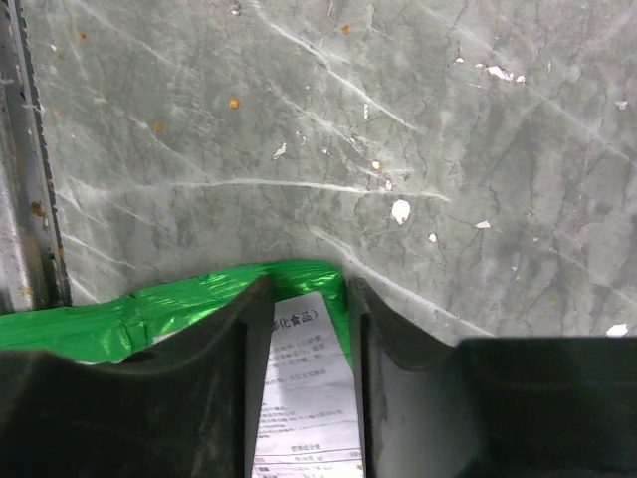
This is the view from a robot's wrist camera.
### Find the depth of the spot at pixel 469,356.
35 mm

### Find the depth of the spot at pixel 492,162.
127 mm

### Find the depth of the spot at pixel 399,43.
116 mm

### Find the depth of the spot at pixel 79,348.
162 mm

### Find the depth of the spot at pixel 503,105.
119 mm

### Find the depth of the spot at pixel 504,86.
117 mm

